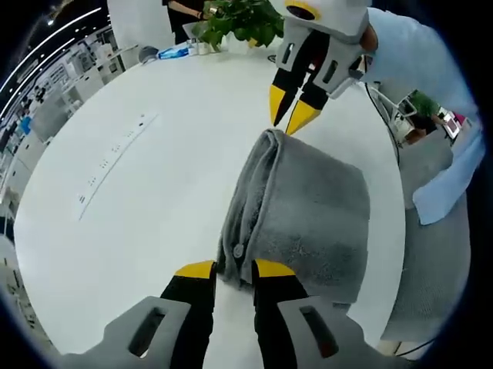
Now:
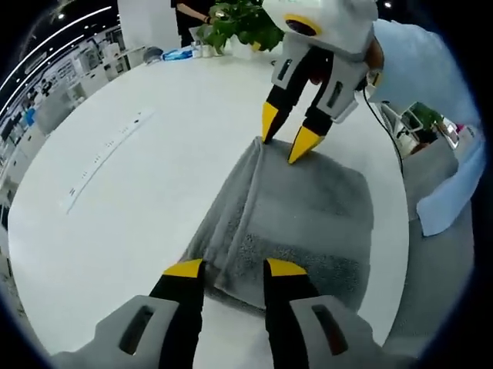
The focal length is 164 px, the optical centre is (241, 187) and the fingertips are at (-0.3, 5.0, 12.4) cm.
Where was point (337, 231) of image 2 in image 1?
[337, 222]
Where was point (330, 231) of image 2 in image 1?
[331, 221]
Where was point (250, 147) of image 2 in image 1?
[261, 140]
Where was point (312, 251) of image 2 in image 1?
[318, 241]
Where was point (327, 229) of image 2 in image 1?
[329, 220]
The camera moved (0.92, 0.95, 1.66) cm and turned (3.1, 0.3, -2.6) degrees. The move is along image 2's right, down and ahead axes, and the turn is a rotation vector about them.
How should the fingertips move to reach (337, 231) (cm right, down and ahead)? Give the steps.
In image 1: (337, 222)
Lens distortion: too large to triangulate
Depth ≈ 14.0 cm
Right of the camera ≈ 9.6 cm
Down from the camera ≈ 4.4 cm
From the fingertips = (right, down, depth) - fingertips = (9.6, 4.4, 14.0) - (-0.3, 5.0, 12.4) = (9.9, -0.6, 1.6) cm
Would the fingertips close on that exact spot? no
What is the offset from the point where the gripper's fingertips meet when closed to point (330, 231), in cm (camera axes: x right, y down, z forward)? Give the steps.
In image 1: (331, 221)
Lens distortion: too large to triangulate
Depth ≈ 14.0 cm
Right of the camera ≈ 8.6 cm
Down from the camera ≈ 4.2 cm
From the fingertips = (right, down, depth) - fingertips = (8.6, 4.2, 14.0) - (-0.3, 5.0, 12.4) = (8.9, -0.8, 1.6) cm
Would the fingertips close on that exact spot? no
